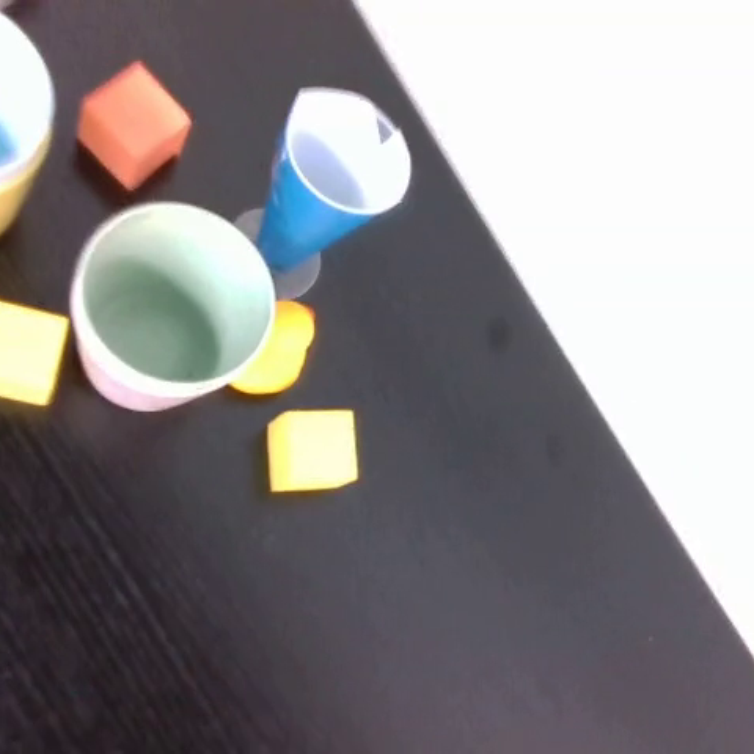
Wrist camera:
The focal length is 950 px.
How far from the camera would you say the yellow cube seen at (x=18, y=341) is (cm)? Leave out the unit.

44.5

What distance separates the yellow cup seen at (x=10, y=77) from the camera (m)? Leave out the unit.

0.432

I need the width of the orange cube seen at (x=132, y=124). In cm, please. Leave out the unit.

5.0

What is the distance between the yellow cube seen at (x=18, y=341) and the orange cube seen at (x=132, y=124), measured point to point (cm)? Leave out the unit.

12.4

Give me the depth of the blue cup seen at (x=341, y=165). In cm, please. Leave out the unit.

42.4

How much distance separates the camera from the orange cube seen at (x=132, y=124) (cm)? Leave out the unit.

48.3

